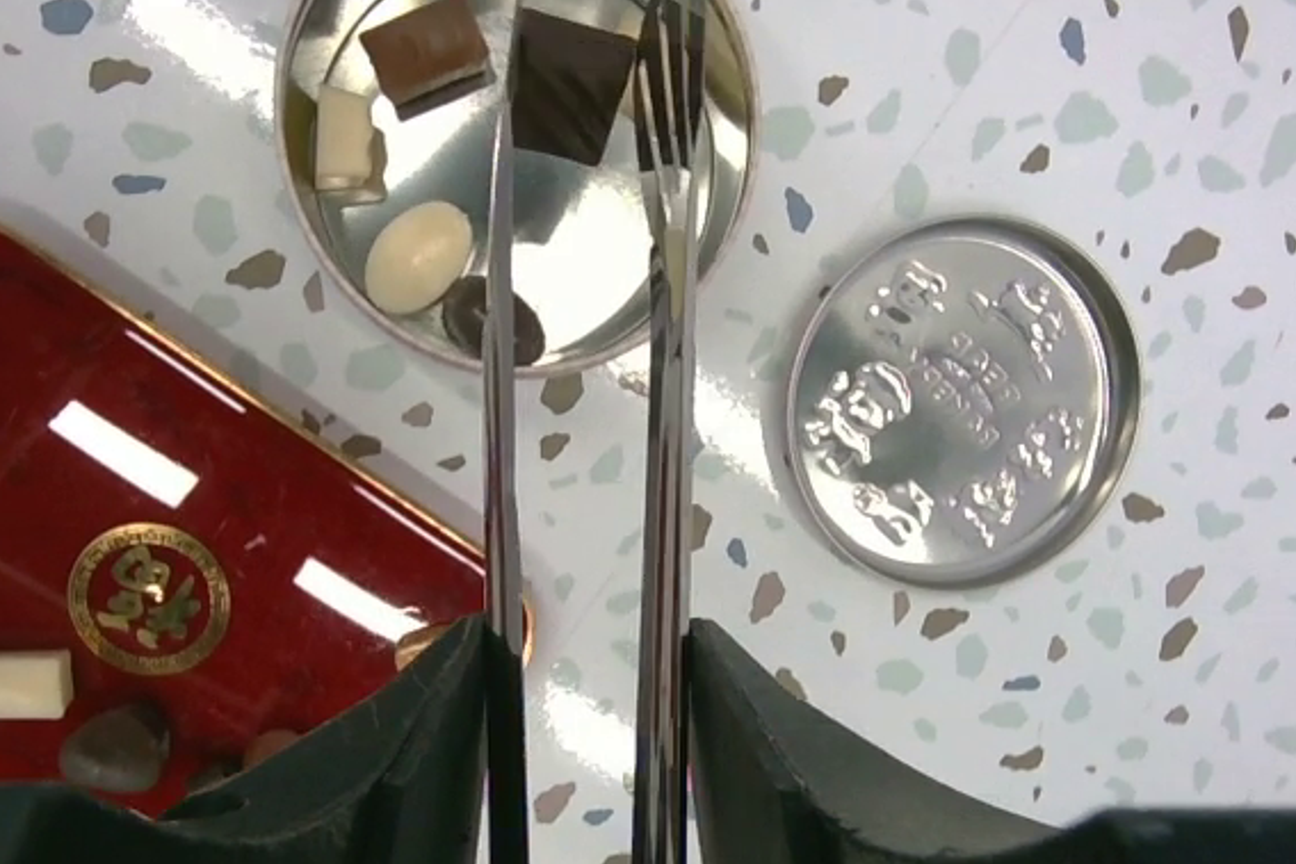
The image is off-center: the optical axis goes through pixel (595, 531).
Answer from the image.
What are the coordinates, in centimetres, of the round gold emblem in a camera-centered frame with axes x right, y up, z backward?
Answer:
(-15.8, -2.3, -31.6)
